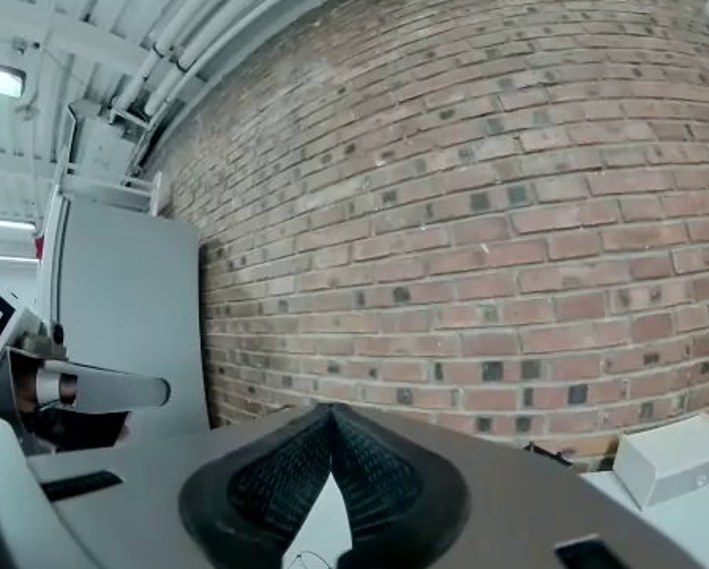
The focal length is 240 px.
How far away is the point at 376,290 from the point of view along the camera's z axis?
57.2 cm

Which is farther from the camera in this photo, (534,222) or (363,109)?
(363,109)

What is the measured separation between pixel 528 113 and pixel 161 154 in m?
2.213

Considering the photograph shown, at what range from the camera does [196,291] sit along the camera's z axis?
2.676ft

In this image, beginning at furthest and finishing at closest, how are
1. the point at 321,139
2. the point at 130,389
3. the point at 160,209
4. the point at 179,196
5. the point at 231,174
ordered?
the point at 160,209
the point at 179,196
the point at 231,174
the point at 321,139
the point at 130,389

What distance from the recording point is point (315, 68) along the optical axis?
0.705m

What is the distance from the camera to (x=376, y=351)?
22.16 inches

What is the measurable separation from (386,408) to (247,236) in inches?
28.17

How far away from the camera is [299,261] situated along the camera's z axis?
2.240 feet

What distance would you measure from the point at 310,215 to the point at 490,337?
0.554 m

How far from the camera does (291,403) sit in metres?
0.673

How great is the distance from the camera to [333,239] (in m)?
0.633

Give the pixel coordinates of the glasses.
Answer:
(308,565)

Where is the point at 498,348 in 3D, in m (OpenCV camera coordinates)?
(0.295, 0.129, 0.447)

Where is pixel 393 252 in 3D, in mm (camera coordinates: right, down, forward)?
(93, -76, 557)

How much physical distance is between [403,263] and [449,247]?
10.7 cm

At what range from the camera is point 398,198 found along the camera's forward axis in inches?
21.90

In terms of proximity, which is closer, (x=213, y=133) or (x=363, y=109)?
(x=363, y=109)
